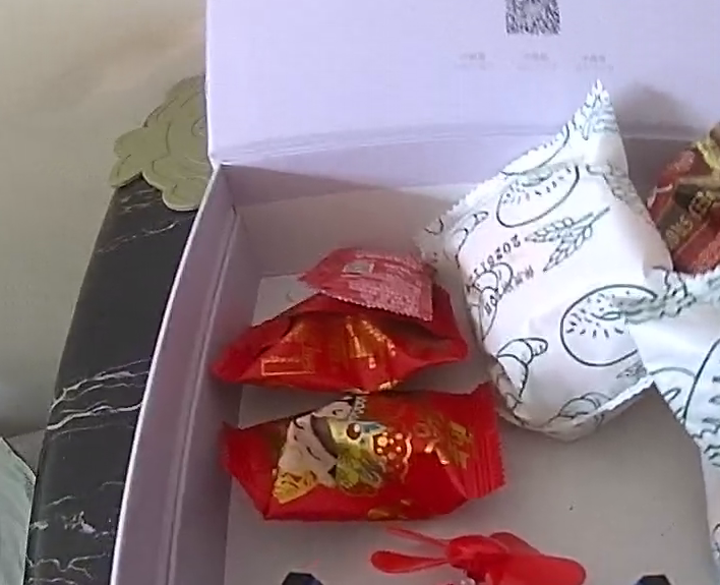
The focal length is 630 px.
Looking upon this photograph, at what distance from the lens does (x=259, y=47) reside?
0.681 ft

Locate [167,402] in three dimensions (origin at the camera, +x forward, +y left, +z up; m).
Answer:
(0.151, 0.049, -0.026)

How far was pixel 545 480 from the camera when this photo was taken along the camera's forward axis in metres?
0.17

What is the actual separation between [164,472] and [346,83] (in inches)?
5.37

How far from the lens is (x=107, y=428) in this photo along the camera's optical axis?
0.21 metres

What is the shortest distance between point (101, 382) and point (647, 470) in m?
0.20

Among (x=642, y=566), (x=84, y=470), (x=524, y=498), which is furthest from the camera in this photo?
(x=84, y=470)

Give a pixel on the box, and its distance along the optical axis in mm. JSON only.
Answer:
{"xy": [164, 417], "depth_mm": 148}

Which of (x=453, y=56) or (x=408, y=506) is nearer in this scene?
(x=408, y=506)

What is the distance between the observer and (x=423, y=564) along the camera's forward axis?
15.3cm

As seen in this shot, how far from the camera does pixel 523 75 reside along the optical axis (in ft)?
0.66

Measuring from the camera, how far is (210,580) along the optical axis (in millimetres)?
153

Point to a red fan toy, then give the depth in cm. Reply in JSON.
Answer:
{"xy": [474, 580], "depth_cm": 13.2}

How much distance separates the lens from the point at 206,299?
0.19 meters

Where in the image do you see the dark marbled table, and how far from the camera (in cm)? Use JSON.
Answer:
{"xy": [77, 397], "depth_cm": 22.6}

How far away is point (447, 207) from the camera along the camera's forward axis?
0.23m

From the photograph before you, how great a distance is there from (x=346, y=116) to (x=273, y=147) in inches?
1.05

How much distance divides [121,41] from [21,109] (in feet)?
0.32

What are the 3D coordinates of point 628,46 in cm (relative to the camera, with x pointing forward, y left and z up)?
(19.6, -8.9, 9.2)

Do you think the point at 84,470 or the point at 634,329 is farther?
the point at 84,470
